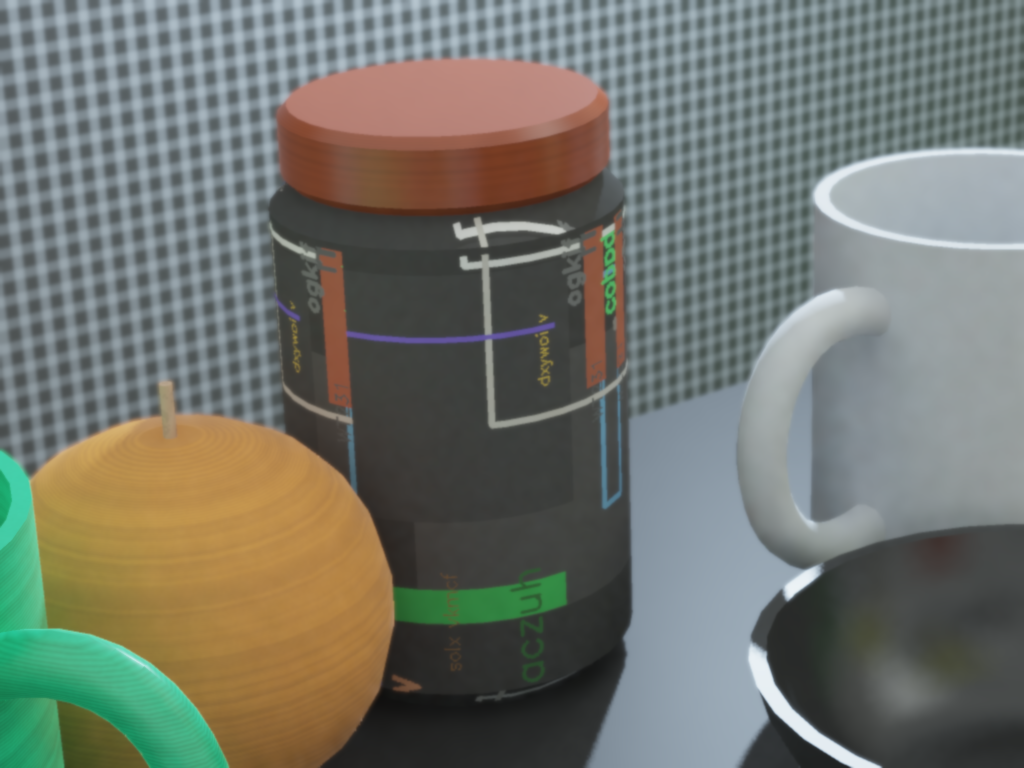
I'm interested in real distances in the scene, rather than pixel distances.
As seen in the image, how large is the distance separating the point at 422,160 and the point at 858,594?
11.9 cm

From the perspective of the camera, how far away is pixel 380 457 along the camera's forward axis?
17.66 inches

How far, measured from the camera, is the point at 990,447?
18.68 inches

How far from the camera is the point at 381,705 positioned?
0.473m

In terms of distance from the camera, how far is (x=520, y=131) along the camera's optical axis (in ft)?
1.415

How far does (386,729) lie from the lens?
1.522ft

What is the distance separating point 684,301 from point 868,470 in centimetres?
54.0

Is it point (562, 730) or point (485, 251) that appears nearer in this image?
point (485, 251)

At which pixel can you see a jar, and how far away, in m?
(465, 358), 0.439 m

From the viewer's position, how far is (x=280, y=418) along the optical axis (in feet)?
3.004

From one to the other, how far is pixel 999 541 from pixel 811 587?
0.044 m

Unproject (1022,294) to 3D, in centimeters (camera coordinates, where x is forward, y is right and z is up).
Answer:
(46.2, 10.0, 1.7)

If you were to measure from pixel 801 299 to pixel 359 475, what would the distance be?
0.641 m

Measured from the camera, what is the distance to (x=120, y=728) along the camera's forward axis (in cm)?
33.3

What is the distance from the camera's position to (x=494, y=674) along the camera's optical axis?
46.3 centimetres

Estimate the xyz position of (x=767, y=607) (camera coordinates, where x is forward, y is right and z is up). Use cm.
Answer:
(43.7, 4.7, -4.1)

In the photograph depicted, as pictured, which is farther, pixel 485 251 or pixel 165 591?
pixel 485 251

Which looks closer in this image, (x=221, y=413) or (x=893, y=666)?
(x=893, y=666)
